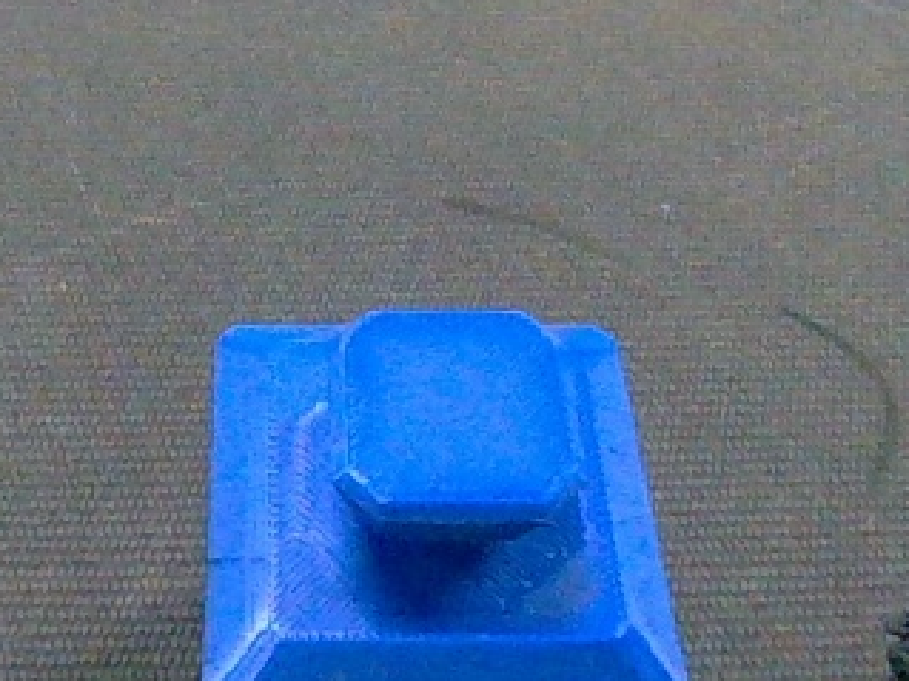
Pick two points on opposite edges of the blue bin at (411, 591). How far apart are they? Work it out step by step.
Physical size ≈ 4.2 cm
Edge pixels: (209, 591), (668, 591)
Size in pixels = 668 - 209 = 459 px
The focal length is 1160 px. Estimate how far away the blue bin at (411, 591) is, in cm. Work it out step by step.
Distance = focal length · physical size / size in pixels = 1160 · 4.2 / 459 = 10.6 cm
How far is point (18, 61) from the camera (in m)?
0.266
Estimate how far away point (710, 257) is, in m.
0.234
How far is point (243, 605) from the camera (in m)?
0.103
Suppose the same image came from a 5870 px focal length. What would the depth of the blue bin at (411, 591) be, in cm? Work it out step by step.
Distance = focal length · physical size / size in pixels = 5870 · 4.2 / 459 = 53.7 cm
